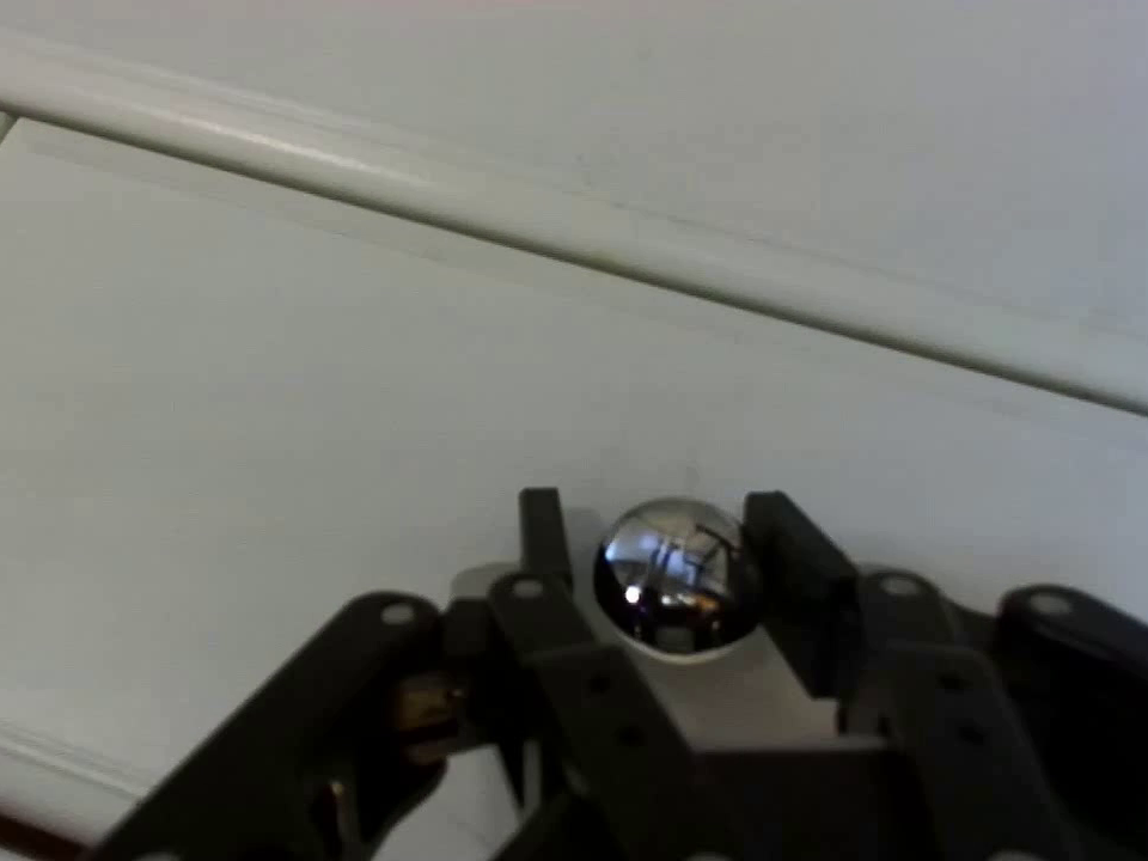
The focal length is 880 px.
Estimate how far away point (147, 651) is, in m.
0.17
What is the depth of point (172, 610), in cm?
17.2
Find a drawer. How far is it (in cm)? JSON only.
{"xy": [208, 360], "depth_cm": 19.3}
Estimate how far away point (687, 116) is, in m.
0.22
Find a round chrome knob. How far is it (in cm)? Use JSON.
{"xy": [678, 578], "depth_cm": 15.8}
